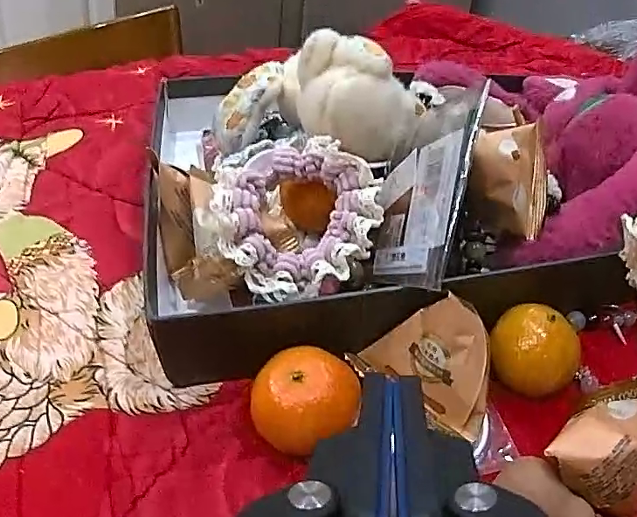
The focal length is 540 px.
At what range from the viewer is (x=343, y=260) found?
0.20 metres

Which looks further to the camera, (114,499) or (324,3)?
(324,3)

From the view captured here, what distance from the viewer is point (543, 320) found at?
0.20m

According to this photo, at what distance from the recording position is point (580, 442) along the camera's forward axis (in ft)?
0.50

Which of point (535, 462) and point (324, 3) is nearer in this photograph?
point (535, 462)

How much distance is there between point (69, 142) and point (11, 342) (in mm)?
182

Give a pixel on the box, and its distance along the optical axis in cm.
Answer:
(304, 328), 19.7 cm

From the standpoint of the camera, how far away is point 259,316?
0.19 metres

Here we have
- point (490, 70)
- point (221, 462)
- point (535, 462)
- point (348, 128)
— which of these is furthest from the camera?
point (490, 70)

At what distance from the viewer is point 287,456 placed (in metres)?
0.18

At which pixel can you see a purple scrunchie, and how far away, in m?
(304, 201), 0.238 m

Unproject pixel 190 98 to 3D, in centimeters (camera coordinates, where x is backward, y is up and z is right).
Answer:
(-34.2, 10.6, -8.8)

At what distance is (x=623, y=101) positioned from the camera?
26.7 centimetres

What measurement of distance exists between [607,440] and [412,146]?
14.2cm

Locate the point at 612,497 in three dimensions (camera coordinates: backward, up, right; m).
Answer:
(-0.150, -0.084, 0.098)

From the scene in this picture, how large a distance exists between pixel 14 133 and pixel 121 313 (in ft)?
0.72

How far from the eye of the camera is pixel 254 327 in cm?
19.1

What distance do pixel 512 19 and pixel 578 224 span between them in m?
1.21

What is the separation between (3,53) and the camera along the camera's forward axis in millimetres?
518
